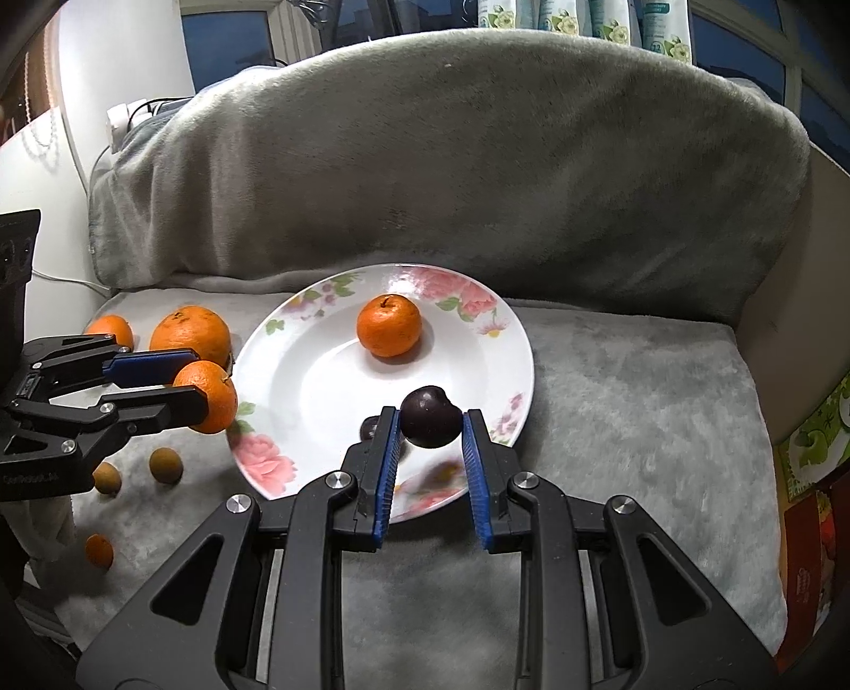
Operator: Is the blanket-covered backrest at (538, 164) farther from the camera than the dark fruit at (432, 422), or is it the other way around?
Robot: blanket-covered backrest
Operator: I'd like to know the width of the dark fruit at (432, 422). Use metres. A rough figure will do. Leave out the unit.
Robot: 0.02
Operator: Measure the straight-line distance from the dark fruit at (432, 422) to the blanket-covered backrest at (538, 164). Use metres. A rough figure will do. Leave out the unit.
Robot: 0.16
